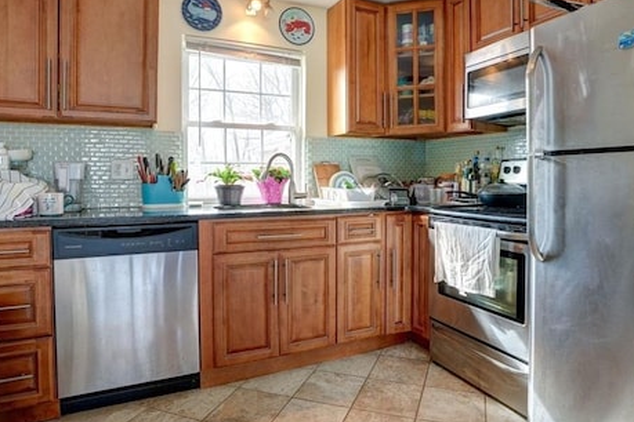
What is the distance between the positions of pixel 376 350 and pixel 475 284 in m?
0.91

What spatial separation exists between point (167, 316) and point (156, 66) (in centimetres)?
135

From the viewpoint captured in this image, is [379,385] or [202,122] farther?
[202,122]

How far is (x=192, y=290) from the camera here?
220 centimetres

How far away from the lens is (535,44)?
5.31 feet

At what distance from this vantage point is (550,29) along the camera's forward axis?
1.55m

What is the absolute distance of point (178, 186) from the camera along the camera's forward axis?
2610mm

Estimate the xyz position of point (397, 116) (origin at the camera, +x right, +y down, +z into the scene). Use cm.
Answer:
(57, -67, 303)

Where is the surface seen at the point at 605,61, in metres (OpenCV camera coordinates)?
(0.95, -0.49, 1.35)

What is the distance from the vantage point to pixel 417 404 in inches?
81.1

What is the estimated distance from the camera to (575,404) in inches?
60.3

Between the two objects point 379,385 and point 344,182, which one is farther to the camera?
point 344,182

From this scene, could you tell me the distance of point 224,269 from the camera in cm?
226

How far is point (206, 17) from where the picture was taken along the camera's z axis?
9.25 ft

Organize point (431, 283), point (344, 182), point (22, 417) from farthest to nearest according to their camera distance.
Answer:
point (344, 182) > point (431, 283) > point (22, 417)

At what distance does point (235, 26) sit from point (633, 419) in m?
2.88

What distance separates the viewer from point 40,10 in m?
2.21

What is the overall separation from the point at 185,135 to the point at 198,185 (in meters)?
0.33

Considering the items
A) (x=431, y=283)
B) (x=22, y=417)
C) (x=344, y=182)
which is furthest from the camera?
(x=344, y=182)

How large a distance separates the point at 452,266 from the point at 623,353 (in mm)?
941

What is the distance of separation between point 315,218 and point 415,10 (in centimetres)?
167

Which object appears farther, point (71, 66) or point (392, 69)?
point (392, 69)

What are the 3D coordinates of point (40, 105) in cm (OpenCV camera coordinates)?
(-138, -53, 225)
